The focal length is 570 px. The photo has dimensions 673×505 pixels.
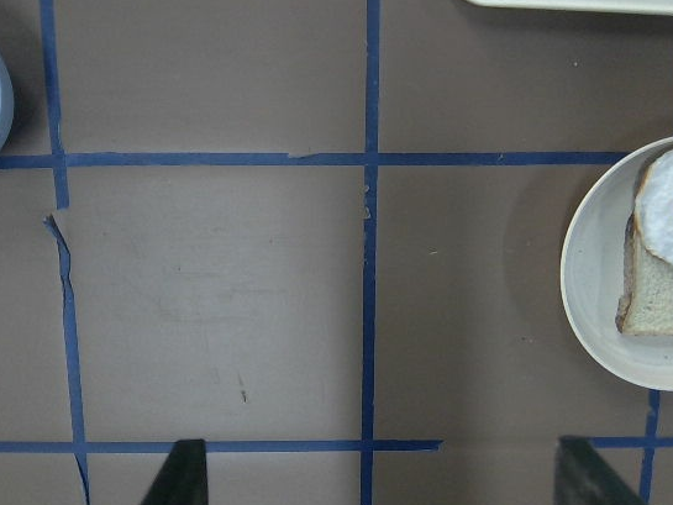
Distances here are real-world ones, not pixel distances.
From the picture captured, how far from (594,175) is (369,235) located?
182mm

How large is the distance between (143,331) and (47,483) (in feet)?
0.527

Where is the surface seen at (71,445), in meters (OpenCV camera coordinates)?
(-0.223, 0.162, 0.480)

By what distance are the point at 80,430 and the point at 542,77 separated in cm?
46.8

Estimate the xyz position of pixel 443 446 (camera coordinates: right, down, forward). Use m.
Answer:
(0.091, 0.164, 0.487)

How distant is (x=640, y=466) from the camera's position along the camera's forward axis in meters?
0.494

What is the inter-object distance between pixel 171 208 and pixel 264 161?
83mm

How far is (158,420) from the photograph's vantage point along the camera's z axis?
47.7 cm

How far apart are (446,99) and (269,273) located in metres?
0.193

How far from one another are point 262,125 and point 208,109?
43mm

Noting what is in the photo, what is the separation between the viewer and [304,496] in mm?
492

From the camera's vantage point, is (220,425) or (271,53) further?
(220,425)

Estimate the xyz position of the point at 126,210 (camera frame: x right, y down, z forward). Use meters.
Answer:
(-0.164, -0.033, 0.447)

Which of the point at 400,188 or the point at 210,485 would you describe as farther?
the point at 210,485

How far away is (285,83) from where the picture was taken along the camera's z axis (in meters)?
0.434

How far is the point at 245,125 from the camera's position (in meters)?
0.438

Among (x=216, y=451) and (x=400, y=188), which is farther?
(x=216, y=451)

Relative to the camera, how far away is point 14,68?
427 millimetres

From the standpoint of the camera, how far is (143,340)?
465mm

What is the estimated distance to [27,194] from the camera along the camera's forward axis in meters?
0.443

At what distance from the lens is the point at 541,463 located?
19.35 inches
